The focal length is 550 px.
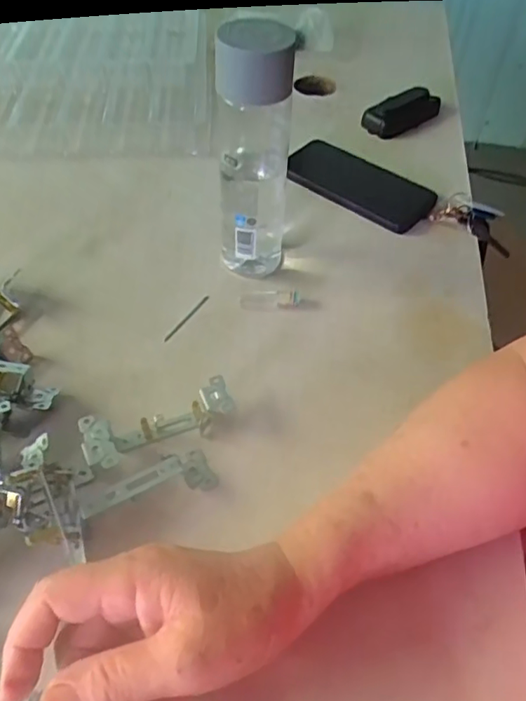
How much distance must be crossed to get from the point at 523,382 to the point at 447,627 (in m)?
0.155

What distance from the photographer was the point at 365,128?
705mm

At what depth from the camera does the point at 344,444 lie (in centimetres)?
39.9

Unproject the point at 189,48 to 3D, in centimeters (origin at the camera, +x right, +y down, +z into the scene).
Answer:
(-8.9, -36.4, 66.1)

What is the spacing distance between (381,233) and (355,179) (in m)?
0.125

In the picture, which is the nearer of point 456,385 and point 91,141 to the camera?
point 456,385

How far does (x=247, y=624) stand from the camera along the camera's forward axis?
0.257m

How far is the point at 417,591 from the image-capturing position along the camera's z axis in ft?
1.099

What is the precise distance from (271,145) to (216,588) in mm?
336

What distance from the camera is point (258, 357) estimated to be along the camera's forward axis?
457mm

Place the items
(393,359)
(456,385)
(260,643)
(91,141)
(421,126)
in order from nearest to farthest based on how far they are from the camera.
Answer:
1. (260,643)
2. (456,385)
3. (393,359)
4. (91,141)
5. (421,126)

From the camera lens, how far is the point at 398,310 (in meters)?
0.489

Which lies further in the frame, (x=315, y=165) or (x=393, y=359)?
(x=315, y=165)

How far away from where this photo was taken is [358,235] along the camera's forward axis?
1.812ft

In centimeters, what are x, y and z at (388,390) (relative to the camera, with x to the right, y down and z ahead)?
(9.9, 3.2, 43.1)

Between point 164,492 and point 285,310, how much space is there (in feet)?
0.635

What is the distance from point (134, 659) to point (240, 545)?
4.68 inches

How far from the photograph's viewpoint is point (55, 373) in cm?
43.9

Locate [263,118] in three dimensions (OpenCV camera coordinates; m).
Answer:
(0.000, -0.173, 0.408)

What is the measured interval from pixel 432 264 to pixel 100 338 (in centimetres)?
31.1

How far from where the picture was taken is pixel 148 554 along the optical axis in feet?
0.878

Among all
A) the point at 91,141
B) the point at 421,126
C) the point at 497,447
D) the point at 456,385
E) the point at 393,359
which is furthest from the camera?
the point at 421,126

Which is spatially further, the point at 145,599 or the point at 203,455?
the point at 203,455
